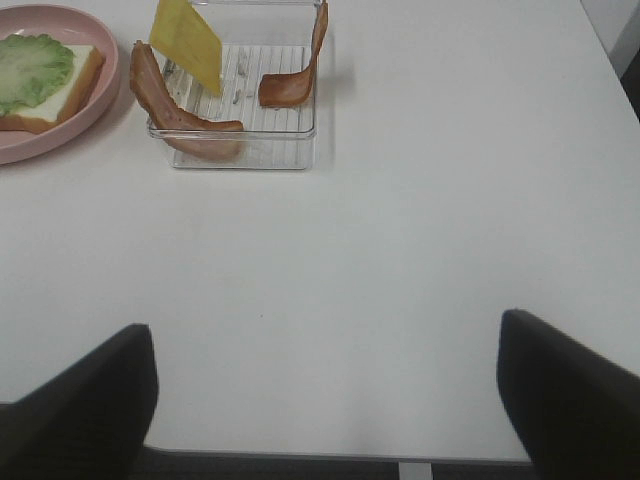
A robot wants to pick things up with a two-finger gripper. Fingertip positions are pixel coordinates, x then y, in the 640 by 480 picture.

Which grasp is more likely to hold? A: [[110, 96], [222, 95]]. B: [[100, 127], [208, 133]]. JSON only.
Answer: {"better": "A", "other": "slips"}

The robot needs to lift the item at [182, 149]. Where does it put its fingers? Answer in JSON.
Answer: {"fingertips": [[108, 110], [220, 106]]}

